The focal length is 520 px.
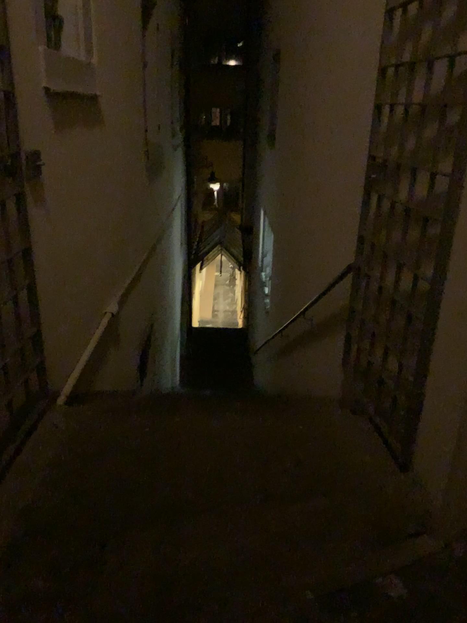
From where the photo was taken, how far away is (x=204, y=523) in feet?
5.87

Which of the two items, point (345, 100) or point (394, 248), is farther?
point (345, 100)

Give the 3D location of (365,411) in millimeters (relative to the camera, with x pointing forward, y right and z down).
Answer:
(2574, 659, 531)

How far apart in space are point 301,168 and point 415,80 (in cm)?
244

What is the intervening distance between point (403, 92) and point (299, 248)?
233cm

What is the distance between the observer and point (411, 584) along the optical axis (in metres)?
1.58

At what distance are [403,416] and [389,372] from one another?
0.21m

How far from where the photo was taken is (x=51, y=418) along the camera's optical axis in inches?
91.6

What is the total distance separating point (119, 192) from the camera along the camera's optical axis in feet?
13.3

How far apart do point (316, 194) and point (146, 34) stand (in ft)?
7.39

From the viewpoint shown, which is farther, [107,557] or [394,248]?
[394,248]

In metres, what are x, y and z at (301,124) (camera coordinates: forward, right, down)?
(4.59, 0.61, -1.60)

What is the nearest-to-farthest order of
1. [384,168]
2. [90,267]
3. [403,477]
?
[403,477] < [384,168] < [90,267]

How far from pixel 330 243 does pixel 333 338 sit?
752mm

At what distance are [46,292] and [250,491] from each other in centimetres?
138

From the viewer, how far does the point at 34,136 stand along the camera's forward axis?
2145 mm

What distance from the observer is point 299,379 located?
14.4 ft

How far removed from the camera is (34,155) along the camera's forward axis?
215 cm

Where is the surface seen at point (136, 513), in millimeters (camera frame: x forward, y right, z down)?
(1820, -339, 735)

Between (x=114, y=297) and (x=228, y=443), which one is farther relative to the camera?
(x=114, y=297)

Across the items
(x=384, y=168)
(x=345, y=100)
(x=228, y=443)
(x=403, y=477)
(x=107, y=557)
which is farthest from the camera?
(x=345, y=100)

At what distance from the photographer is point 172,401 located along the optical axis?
2.49 meters

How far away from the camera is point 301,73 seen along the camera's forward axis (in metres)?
4.66
